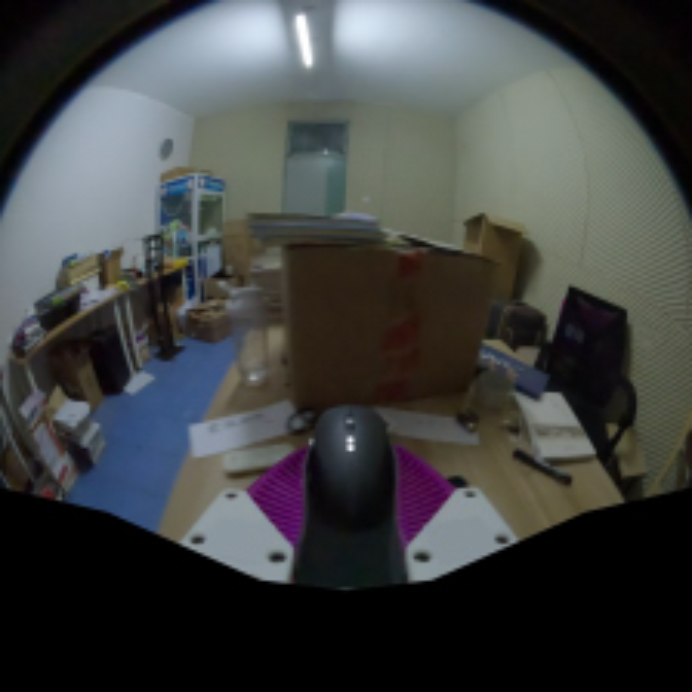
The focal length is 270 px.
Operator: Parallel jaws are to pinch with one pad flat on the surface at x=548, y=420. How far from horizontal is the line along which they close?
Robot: 89°.
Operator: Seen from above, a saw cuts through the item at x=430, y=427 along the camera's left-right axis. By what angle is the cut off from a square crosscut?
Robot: 76°.
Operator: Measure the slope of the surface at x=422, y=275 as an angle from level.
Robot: 89°.
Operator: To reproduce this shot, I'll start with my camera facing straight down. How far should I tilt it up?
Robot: 65°.
